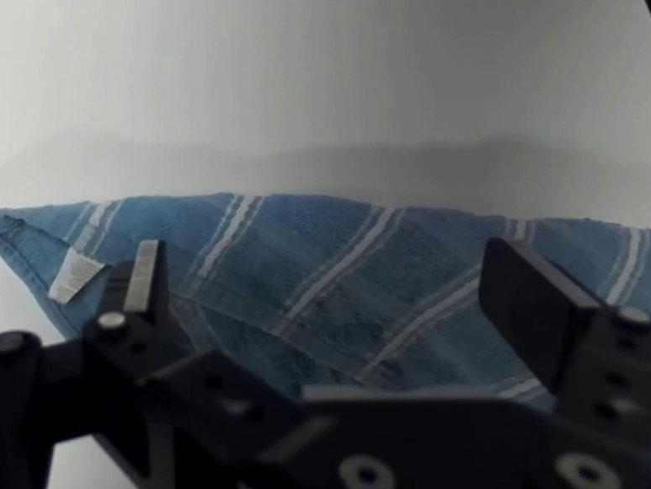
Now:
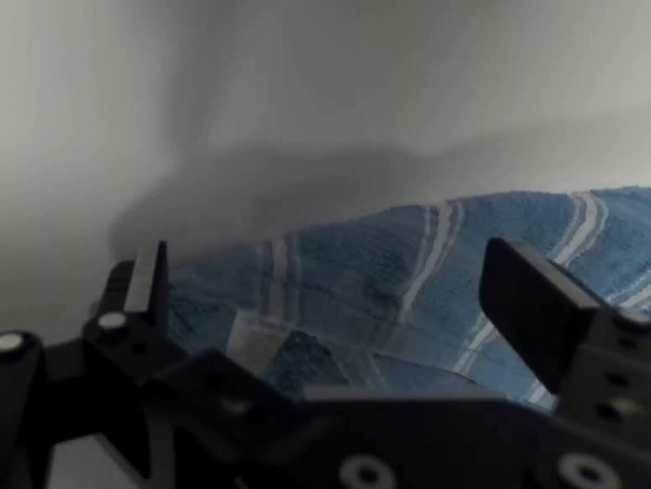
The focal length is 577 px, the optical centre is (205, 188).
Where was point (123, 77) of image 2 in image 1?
[3, 75]
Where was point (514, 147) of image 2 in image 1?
[332, 161]
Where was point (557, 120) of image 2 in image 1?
[376, 143]
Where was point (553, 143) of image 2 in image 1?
[374, 162]
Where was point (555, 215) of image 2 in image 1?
[352, 217]
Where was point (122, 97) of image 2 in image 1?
[2, 88]
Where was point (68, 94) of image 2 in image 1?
out of view
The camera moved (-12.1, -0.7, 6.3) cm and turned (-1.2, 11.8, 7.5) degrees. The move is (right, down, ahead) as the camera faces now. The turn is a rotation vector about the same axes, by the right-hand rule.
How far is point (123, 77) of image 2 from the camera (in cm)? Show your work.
In image 1: (3, 75)
Lens distortion: small
Corrected for the turn = (3, 75) rotated by (1.2, -11.8, -7.5) degrees = (-160, 89)
Shift in x = -160 − 123 = -283 px
Pixels from centre = -160 − 205 = -365 px
Depth = (focal length × move right − pixels from centre × move ahead) / shift = (577 × (-12.1) − (-365) × 6.3) / (-283) = (-6981.7 − (-2299.5)) / (-283) = -4682.2 / (-283) = 16.5 cm
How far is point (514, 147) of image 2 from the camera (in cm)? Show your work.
In image 1: (332, 161)
Lens distortion: small
Corrected for the turn = (332, 161) rotated by (1.2, -11.8, -7.5) degrees = (206, 141)
Shift in x = 206 − 514 = -308 px
Pixels from centre = 206 − 205 = 1 px
Depth = (focal length × move right − pixels from centre × move ahead) / shift = (577 × (-12.1) − 1 × 6.3) / (-308) = (-6981.7 − 6.3) / (-308) = -6988 / (-308) = 22.7 cm
